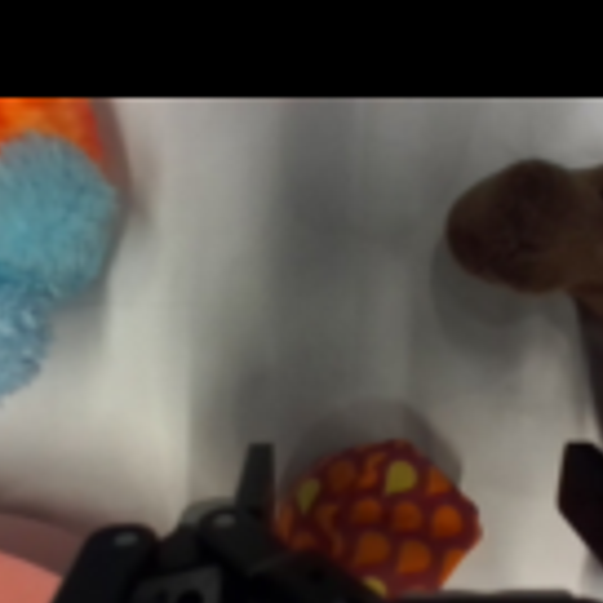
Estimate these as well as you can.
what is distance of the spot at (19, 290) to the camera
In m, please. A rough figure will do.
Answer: About 0.15 meters.
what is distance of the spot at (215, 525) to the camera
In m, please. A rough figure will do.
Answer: About 0.10 meters.
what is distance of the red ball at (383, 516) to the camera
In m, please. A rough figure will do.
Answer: About 0.17 meters.
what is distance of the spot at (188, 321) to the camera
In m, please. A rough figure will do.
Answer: About 0.21 meters.
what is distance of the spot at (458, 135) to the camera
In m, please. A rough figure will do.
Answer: About 0.21 meters.
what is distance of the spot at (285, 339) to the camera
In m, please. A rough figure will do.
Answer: About 0.21 meters.
